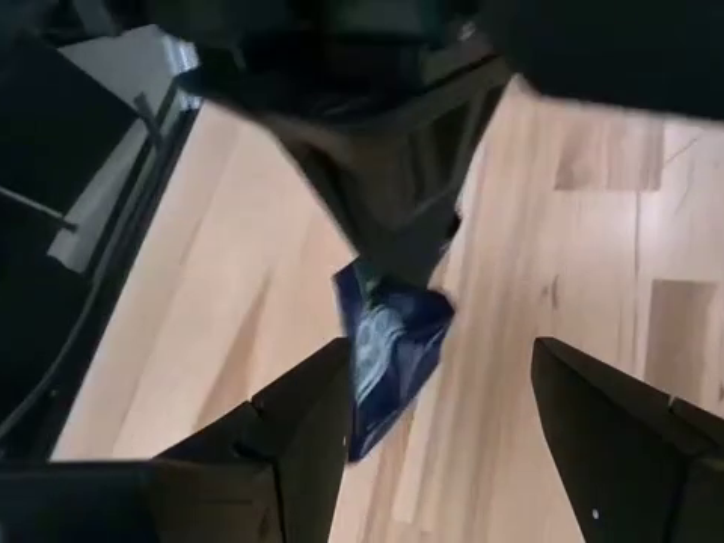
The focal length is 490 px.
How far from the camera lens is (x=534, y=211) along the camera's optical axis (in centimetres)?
21.7

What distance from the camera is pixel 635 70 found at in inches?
1.58

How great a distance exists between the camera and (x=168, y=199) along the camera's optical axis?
1.153ft

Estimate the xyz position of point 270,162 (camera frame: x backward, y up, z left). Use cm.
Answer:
(-31.6, 6.9, 5.6)

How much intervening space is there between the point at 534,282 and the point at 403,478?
98 millimetres

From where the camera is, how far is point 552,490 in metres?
0.171

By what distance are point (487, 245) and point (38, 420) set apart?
0.289 meters

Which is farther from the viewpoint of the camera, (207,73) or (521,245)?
(521,245)

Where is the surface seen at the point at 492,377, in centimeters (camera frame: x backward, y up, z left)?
(-19.7, -4.4, -5.4)

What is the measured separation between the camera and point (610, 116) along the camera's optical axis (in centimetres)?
21.6

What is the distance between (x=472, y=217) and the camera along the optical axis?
0.231 meters

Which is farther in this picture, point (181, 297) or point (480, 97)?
point (181, 297)

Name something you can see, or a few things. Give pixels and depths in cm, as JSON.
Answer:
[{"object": "sachet", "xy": [394, 350], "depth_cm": 13.2}]

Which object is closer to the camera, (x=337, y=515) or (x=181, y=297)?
(x=337, y=515)

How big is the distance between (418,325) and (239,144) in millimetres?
250

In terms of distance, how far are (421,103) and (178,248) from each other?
0.273m

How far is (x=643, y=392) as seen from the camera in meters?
0.073

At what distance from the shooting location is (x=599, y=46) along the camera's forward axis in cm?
4.2
